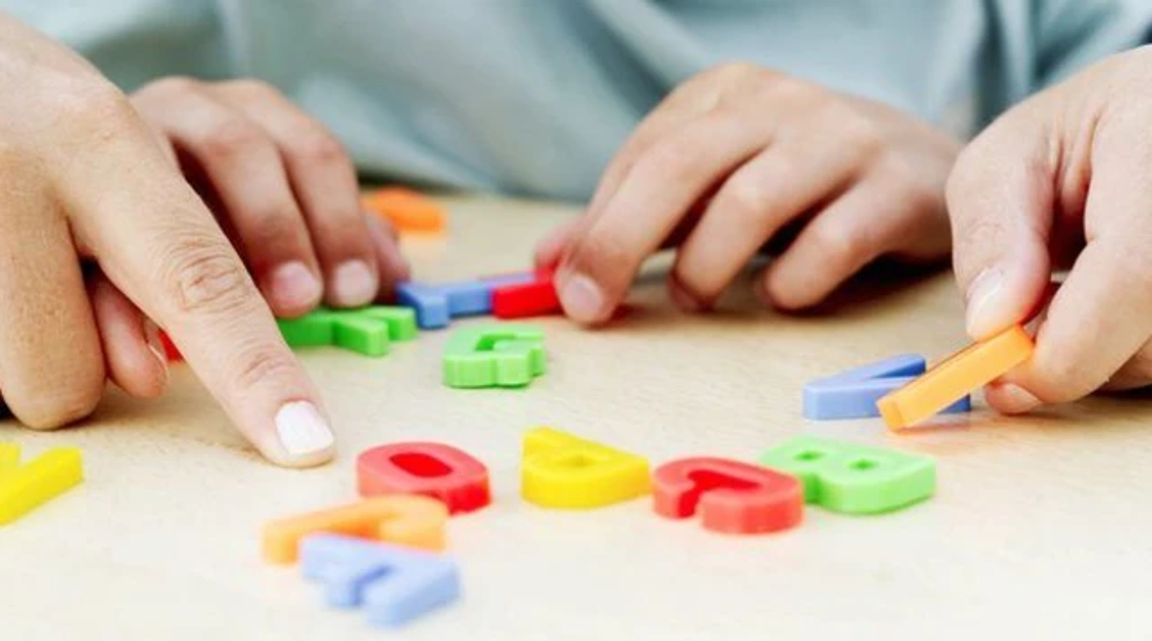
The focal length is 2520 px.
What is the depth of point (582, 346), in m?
0.56
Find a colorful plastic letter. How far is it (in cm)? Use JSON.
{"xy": [362, 524], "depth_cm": 42.7}
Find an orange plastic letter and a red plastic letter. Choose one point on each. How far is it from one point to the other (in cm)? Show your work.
Orange plastic letter: pixel (954, 379), depth: about 48.2 cm
Red plastic letter: pixel (728, 496), depth: about 43.3 cm
Difference across the image: about 5.0 cm
Depth difference = 48.2 - 43.3 = 4.9 cm
Distance = sqrt(difference across the image^2 + depth difference^2) = sqrt(5.0^2 + 4.9^2) = 7.0 cm
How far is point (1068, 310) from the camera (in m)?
0.48
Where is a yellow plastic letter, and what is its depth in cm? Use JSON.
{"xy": [578, 472], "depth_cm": 44.5}
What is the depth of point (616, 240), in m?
0.58
